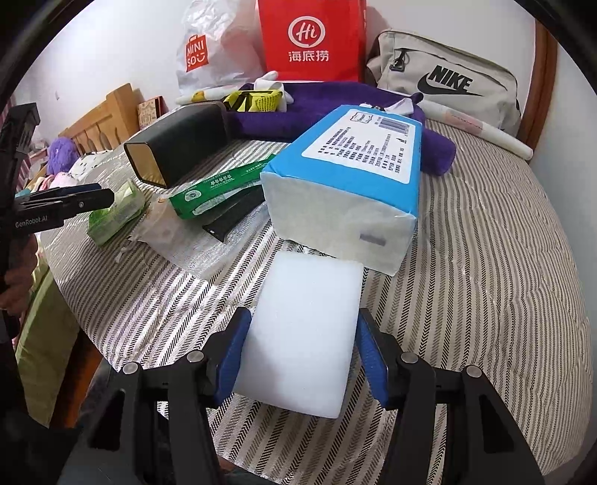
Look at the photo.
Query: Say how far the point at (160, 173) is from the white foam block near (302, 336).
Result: Roughly 22.6 cm.
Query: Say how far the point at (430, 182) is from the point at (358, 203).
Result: Roughly 15.5 cm.
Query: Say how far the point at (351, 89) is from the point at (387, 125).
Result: Roughly 26.3 cm.
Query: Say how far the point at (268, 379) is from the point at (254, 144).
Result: Roughly 27.1 cm.
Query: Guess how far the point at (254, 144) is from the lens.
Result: It's roughly 26.9 cm from the lens.
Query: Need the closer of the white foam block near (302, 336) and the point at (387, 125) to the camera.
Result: The white foam block near (302, 336) is the nearer one.
